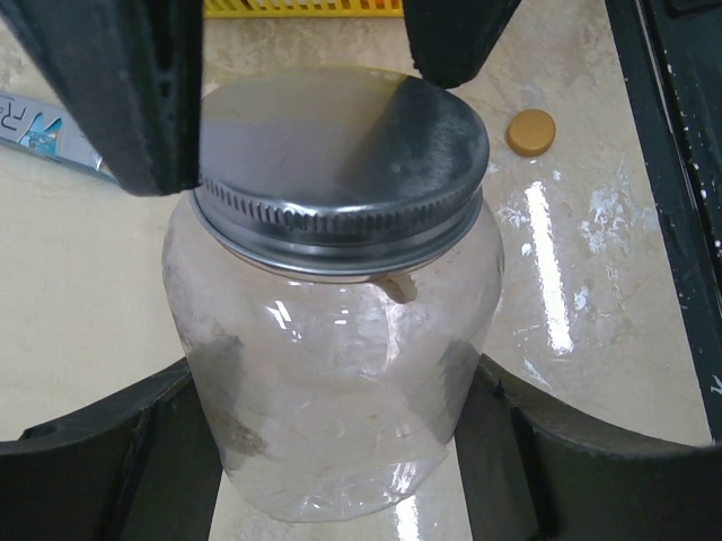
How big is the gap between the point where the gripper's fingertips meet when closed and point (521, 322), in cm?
25.2

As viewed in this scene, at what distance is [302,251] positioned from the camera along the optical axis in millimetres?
63

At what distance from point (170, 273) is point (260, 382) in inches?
0.99

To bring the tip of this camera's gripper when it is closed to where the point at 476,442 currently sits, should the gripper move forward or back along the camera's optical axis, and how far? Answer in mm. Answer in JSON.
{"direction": "back", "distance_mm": 39}

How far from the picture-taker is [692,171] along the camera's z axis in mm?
357

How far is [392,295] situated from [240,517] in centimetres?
38.1

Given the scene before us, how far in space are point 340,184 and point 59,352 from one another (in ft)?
1.588

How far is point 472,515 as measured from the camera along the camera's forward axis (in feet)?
0.376

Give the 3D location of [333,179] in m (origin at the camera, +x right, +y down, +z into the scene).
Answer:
(-0.005, -0.013, 0.062)

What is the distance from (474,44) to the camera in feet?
0.286

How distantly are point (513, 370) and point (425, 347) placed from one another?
12.06 inches

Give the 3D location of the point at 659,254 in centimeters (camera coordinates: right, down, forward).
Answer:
(23.5, -1.6, 35.2)

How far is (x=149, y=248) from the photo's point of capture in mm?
431

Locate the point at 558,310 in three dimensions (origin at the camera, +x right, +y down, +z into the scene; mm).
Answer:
(156, 30, 357)

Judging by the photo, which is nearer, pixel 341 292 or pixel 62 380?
pixel 341 292

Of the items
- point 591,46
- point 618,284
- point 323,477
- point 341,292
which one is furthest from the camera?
point 591,46

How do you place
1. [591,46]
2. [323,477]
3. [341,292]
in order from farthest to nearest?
[591,46] > [323,477] > [341,292]

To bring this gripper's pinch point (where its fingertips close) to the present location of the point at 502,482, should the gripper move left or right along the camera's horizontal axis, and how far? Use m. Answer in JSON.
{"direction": "right", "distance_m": 0.035}

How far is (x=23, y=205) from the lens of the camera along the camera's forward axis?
466 mm

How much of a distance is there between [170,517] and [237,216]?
73 mm

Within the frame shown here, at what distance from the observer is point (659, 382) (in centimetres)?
33.6

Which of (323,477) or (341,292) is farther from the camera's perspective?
(323,477)

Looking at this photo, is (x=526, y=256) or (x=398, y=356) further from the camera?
(x=526, y=256)

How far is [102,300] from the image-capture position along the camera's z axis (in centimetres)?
43.1

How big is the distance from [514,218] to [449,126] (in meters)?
0.321

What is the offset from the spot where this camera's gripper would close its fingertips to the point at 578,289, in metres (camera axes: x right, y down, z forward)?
(0.180, -0.012, 0.209)

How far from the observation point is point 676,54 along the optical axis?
37.2 centimetres
